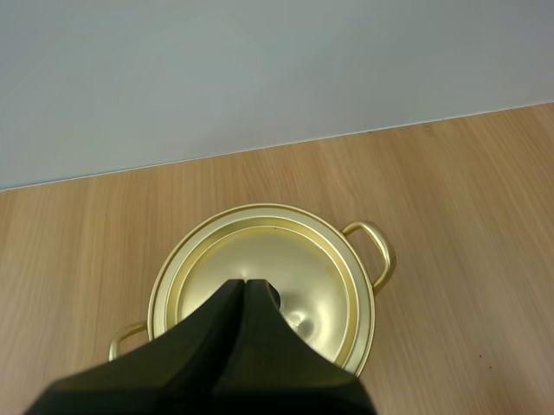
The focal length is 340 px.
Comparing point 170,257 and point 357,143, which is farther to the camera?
point 357,143

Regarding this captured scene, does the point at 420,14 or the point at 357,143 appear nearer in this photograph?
the point at 420,14

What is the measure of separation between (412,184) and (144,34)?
294mm

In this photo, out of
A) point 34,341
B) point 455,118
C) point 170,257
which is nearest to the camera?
point 170,257

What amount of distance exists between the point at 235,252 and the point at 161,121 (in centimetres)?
16.2

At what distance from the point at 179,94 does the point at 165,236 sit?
147mm

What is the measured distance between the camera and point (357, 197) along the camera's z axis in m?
0.367

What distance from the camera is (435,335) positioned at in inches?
11.78

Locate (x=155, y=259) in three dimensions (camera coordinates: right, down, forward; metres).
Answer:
(-0.133, 0.055, 0.349)

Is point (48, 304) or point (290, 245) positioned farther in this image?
point (48, 304)

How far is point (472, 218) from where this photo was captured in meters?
0.348

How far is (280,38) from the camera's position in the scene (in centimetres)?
27.7

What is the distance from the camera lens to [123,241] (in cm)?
36.1

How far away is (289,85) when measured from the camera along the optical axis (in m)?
0.325

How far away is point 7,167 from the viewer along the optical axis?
370 mm

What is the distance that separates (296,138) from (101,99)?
0.206m

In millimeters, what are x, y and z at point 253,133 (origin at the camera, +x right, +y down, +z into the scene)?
(-34, -83, 381)

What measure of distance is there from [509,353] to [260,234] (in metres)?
0.239

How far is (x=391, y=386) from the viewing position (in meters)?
0.284

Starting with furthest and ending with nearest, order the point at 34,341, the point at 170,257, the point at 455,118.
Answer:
the point at 455,118 → the point at 34,341 → the point at 170,257

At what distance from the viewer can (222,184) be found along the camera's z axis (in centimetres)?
38.5

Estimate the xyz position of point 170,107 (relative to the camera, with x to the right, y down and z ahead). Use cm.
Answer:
(-11.0, -9.7, 32.8)

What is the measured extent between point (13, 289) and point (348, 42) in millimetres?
411
